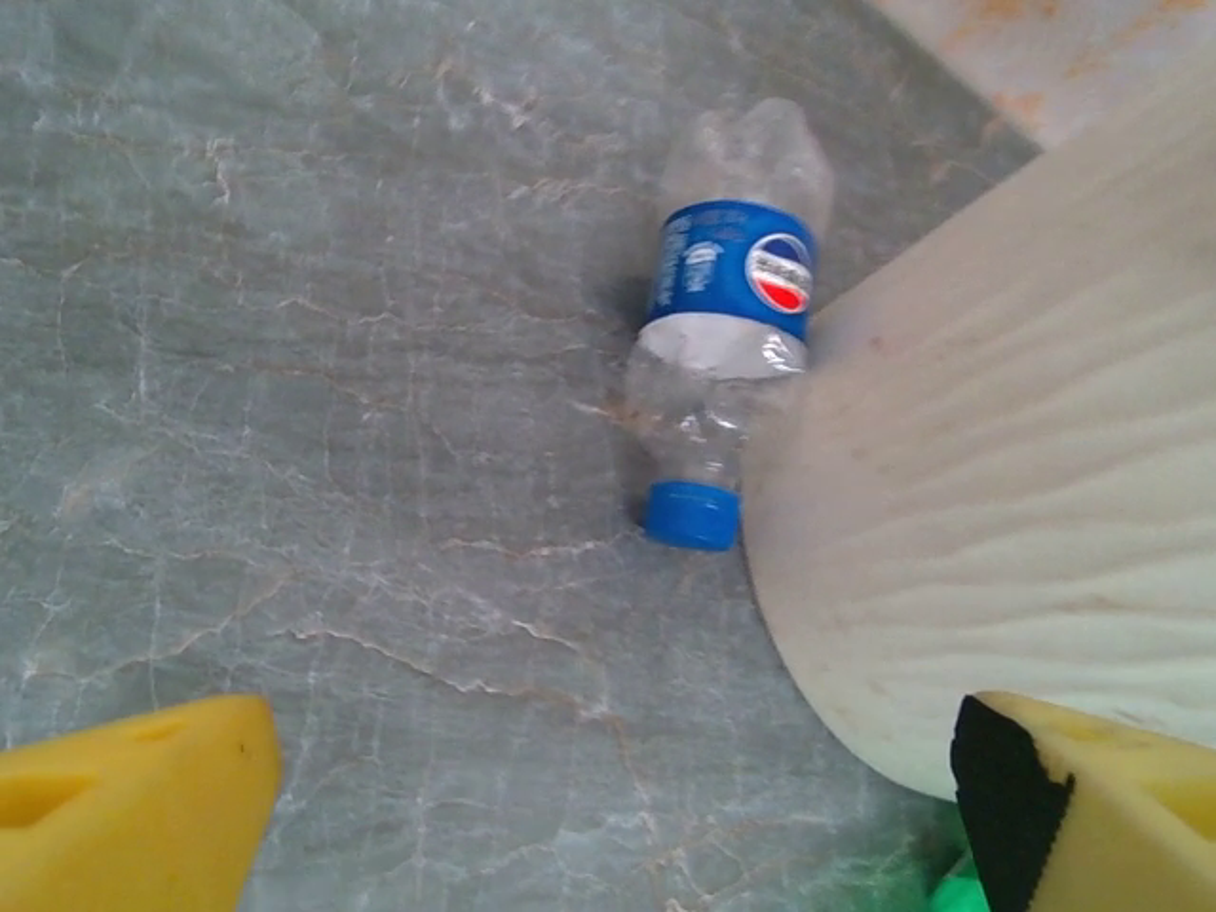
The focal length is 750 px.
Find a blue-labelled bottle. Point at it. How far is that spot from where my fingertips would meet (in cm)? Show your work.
Where the fingertips would meet: pixel (608, 734), depth ~ 9.4 cm
Blue-labelled bottle: pixel (745, 194), depth ~ 24.9 cm
Ahead = object depth - fingertip depth = 24.9 - 9.4 = 15.5 cm
Right of the fingertips ~ 4.8 cm
Down from the fingertips ~ -12.3 cm
Distance = sqrt(ahead**2 + right**2 + down**2) = sqrt(15.5**2 + 4.8**2 + (-12.3)**2) = 20.4 cm
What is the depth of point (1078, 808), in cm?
6.8
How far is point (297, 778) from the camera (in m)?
0.196
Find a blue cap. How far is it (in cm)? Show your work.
Position in the image: (690, 513)
Edges: (649, 508), (737, 522)
Span in pixels = sqrt((737 - 649)**2 + (522 - 508)**2) = 89 px
Actual span ~ 2.9 cm
Distance from the camera = focal length * actual span / span in pixels = 750 * 2.9 / 89 = 24.4 cm
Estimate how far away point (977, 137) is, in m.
0.434
